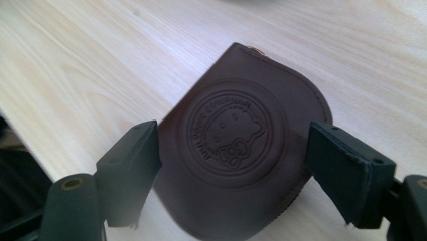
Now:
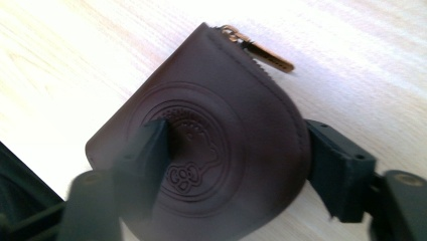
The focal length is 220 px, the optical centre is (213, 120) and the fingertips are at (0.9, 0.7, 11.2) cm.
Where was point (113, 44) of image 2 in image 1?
[159, 65]
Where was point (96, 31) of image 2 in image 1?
[146, 56]
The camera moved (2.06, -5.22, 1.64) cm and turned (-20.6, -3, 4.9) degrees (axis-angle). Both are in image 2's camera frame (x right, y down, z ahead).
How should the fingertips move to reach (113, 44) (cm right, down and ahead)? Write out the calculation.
In image 1: (159, 65)
Lens distortion: small
Corrected for the turn = (159, 65) rotated by (20.6, 3, -4.9) degrees = (154, -25)
Shift in y = -25 − 44 = -69 px
Pixels from centre = -25 − 120 = -145 px
Depth = (focal length × move down − pixels from centre × move ahead) ÷ shift = (220 × (-5.22) − (-145) × 1.64) ÷ (-69) = (-1148.4 − (-237.8)) ÷ (-69) = -910.6 ÷ (-69) = 13.2 cm
Right of the camera = (x − centre x) × depth ÷ focal length = (113 − 213) × 13.2 ÷ 220 = -6.0 cm
Down from the camera = (y − centre y) × depth ÷ focal length = (44 − 120) × 13.2 ÷ 220 = -4.6 cm
From the fingertips = (right, down, depth) − fingertips = (-6.0, -4.6, 13.2) − (0.9, 0.7, 11.2) = (-6.9, -5.3, 2.0) cm
Between the fingers? no
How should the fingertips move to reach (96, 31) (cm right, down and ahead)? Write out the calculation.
In image 1: (146, 56)
Lens distortion: small
Corrected for the turn = (146, 56) rotated by (20.6, 3, -4.9) degrees = (137, -35)
Shift in y = -35 − 31 = -66 px
Pixels from centre = -35 − 120 = -155 px
Depth = (focal length × move down − pixels from centre × move ahead) ÷ shift = (220 × (-5.22) − (-155) × 1.64) ÷ (-66) = (-1148.4 − (-254.2)) ÷ (-66) = -894.2 ÷ (-66) = 13.5 cm
Right of the camera = (x − centre x) × depth ÷ focal length = (96 − 213) × 13.5 ÷ 220 = -7.2 cm
Down from the camera = (y − centre y) × depth ÷ focal length = (31 − 120) × 13.5 ÷ 220 = -5.5 cm
From the fingertips = (right, down, depth) − fingertips = (-7.2, -5.5, 13.5) − (0.9, 0.7, 11.2) = (-8.1, -6.2, 2.3) cm
Between the fingers? no
